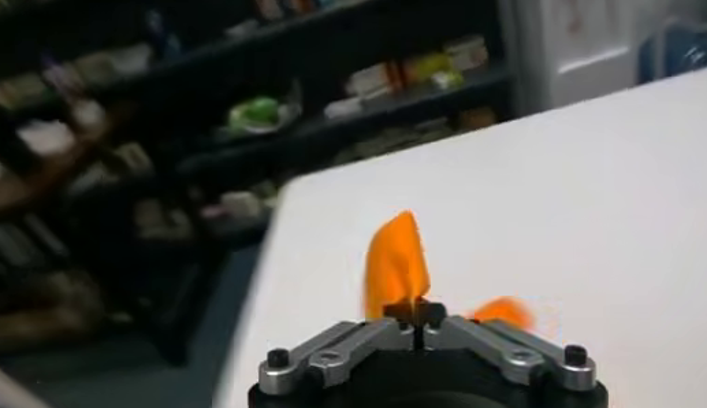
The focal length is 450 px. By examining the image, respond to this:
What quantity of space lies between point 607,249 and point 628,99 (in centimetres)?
30.0

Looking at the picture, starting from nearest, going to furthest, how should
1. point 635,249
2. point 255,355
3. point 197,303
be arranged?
point 635,249, point 255,355, point 197,303

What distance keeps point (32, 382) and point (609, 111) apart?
230.5cm

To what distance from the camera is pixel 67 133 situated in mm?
1483

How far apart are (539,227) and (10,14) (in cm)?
188.1

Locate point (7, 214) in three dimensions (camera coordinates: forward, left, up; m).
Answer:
(1.189, 0.863, -0.026)

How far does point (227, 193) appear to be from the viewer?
2.000 m

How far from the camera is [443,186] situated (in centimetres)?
59.0

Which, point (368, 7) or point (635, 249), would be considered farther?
point (368, 7)

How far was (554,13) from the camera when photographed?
1343 millimetres

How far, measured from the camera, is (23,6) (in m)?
1.578

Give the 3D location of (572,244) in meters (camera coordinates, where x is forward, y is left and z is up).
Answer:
(0.439, -0.221, -0.041)

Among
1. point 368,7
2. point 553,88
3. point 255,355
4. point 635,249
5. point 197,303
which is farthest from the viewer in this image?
point 197,303

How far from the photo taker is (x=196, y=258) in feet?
6.842

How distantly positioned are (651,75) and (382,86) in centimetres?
96.2

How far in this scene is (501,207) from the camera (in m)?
0.520

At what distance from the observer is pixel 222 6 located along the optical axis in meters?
1.729

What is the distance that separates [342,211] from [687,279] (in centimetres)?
40.1

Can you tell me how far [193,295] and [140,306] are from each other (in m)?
0.405

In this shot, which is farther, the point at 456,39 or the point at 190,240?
the point at 190,240

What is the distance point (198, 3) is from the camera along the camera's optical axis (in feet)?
5.660

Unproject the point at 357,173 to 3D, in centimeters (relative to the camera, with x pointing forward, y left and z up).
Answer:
(68.8, -0.8, 4.6)

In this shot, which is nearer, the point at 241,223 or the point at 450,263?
the point at 450,263
